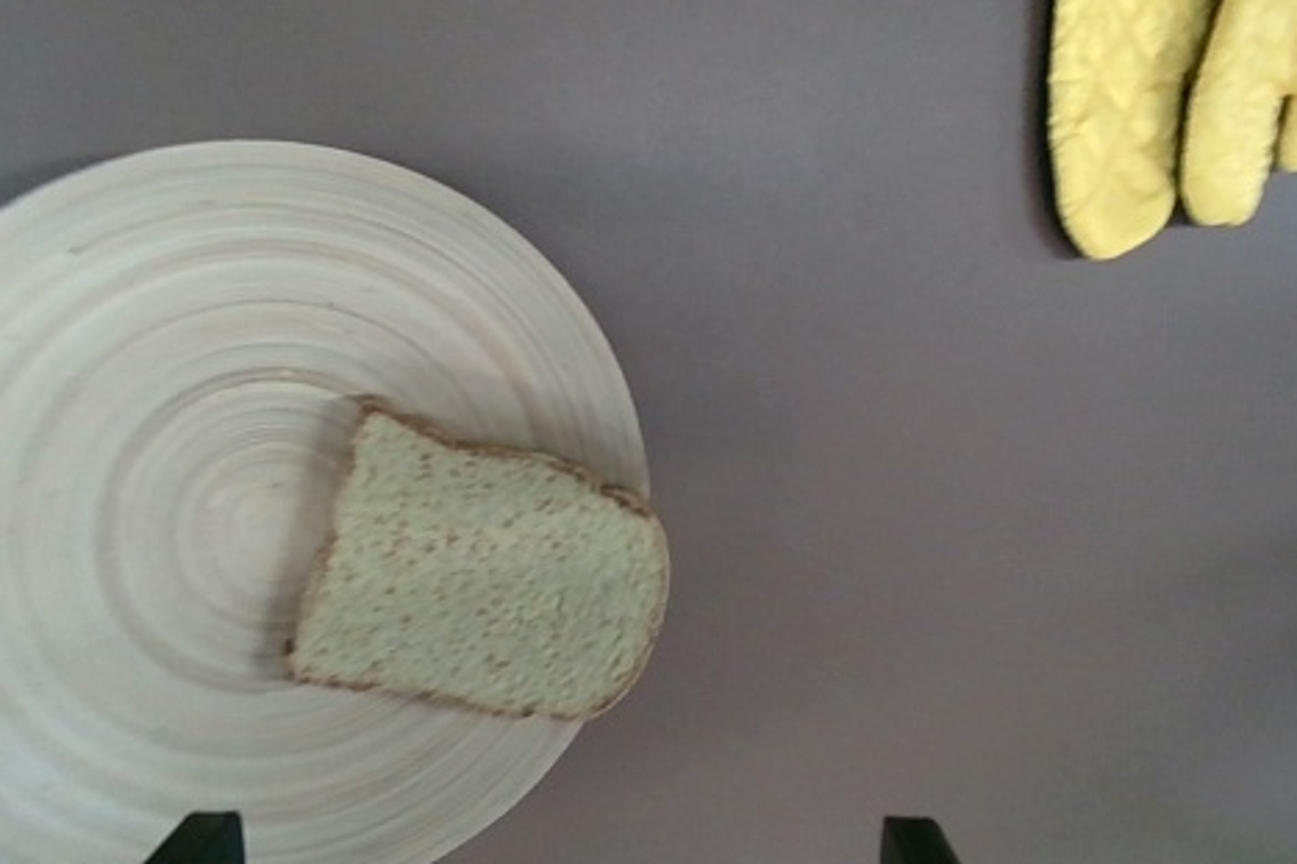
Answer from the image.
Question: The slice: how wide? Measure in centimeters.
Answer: Approx. 14.2 cm.

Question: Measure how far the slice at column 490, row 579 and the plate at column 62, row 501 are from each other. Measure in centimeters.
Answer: Approx. 16.6 cm.

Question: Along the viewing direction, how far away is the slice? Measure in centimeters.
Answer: Approx. 44.8 cm.

